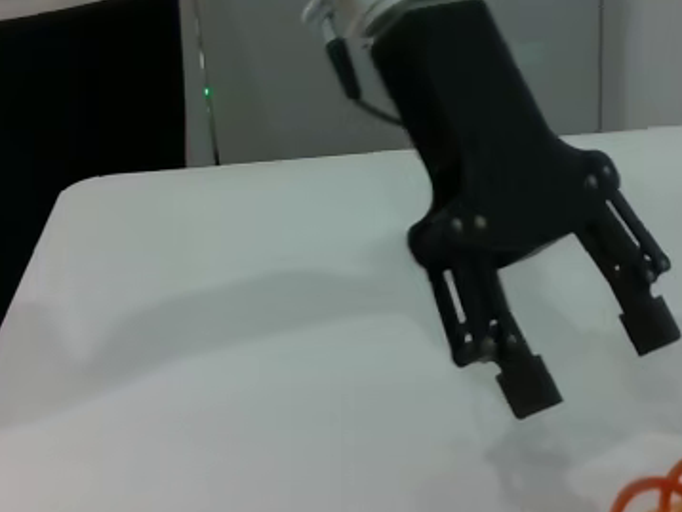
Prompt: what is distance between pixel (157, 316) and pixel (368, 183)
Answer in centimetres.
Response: 17.1cm

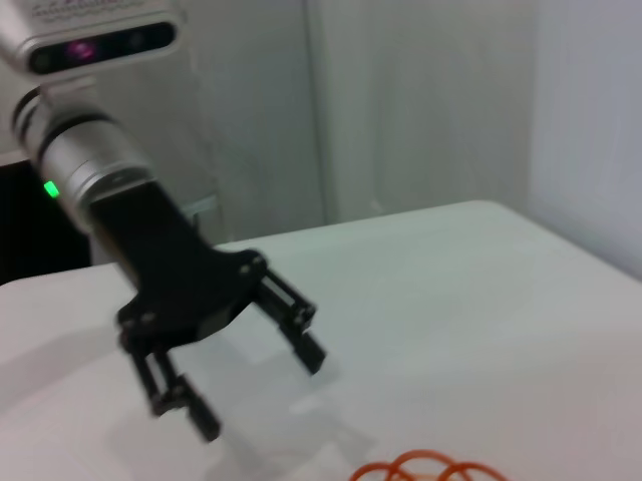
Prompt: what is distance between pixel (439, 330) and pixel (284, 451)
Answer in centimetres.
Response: 16.7cm

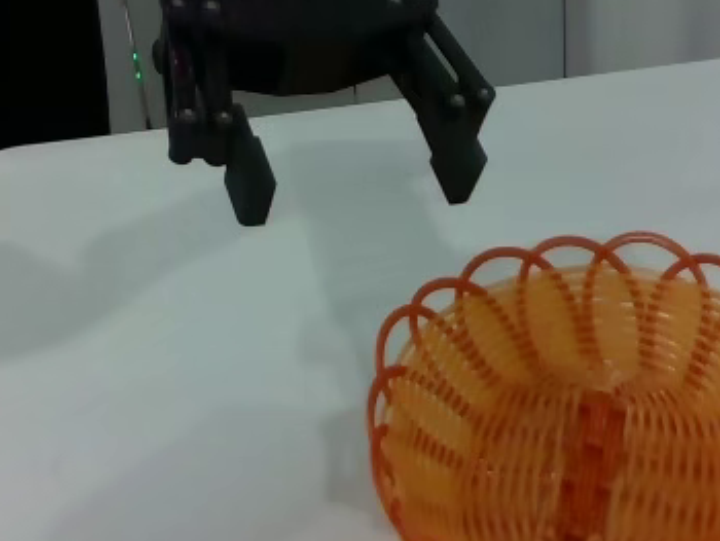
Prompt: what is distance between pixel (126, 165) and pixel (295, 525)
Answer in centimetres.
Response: 30.1cm

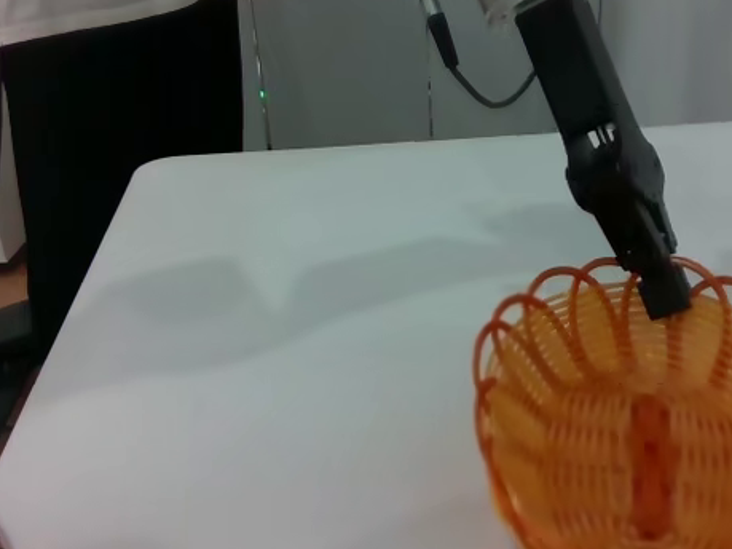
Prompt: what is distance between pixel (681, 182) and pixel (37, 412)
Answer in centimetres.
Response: 39.8cm

